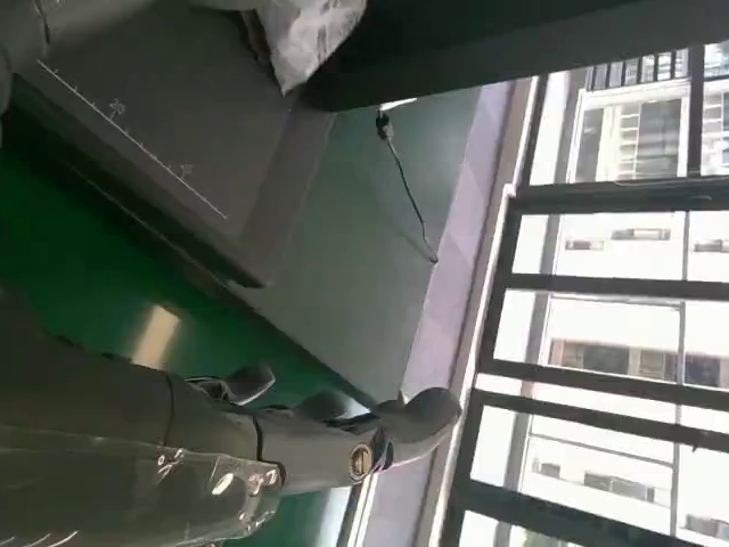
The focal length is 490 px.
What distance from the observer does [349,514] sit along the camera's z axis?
55.6 centimetres

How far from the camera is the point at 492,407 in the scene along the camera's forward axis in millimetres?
2124

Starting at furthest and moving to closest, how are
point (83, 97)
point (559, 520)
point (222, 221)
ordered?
point (559, 520) → point (222, 221) → point (83, 97)

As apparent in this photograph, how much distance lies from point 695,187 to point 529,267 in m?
0.70

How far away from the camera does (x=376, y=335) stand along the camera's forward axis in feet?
1.55

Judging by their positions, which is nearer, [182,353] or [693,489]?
[182,353]

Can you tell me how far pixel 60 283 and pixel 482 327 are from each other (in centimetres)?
198.2

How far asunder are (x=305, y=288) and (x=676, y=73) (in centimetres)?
284.6

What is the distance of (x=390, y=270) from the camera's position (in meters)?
0.49

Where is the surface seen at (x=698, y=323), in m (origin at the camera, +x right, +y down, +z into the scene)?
(1.312, 0.196, 2.017)

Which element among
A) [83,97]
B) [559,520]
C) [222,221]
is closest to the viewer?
[83,97]

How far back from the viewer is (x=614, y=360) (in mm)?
2093

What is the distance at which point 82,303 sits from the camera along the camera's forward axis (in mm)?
279

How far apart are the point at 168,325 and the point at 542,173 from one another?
7.907 ft

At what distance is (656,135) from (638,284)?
96.2 centimetres

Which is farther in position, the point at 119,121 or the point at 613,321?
the point at 613,321

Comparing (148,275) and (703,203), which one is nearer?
(148,275)

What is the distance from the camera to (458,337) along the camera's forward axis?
6.574 ft

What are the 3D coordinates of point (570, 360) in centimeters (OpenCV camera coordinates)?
(87.3, 37.3, 215.9)

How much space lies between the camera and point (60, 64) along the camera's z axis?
18.9 cm

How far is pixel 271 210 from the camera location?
300 millimetres

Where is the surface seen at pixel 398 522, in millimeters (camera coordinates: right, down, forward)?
(114, 867, 1713)

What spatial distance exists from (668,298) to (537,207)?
25.22 inches
